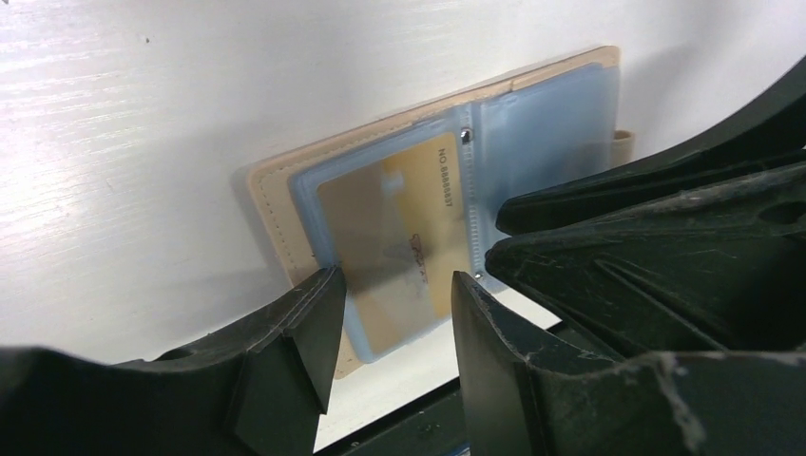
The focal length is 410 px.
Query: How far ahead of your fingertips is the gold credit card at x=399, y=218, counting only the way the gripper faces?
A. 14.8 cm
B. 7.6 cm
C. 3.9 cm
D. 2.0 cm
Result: D.
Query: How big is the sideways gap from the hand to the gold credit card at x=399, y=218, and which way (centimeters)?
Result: right by 0.1 cm
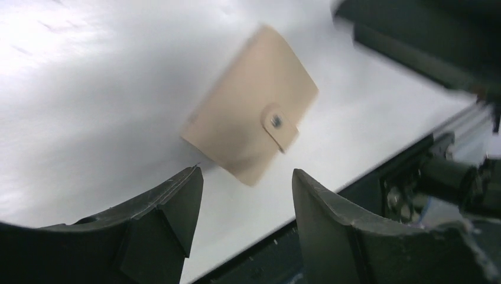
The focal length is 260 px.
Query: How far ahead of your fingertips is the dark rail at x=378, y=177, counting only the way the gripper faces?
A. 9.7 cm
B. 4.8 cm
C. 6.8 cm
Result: A.
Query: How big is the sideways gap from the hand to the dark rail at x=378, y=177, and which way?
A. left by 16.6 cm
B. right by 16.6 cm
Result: B.
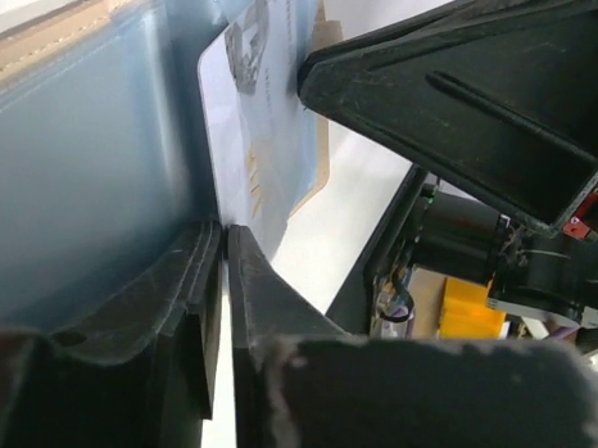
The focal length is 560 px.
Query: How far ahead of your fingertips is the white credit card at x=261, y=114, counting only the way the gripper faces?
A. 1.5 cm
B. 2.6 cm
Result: B.
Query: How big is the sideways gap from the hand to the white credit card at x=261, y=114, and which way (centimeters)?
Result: right by 1.0 cm
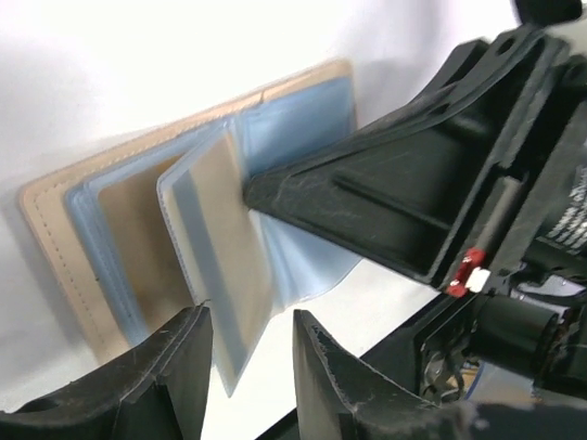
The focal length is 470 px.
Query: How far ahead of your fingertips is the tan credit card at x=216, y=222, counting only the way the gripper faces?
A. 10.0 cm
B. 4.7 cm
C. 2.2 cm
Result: B.
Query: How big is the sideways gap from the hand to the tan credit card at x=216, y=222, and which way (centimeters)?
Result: left by 1.5 cm
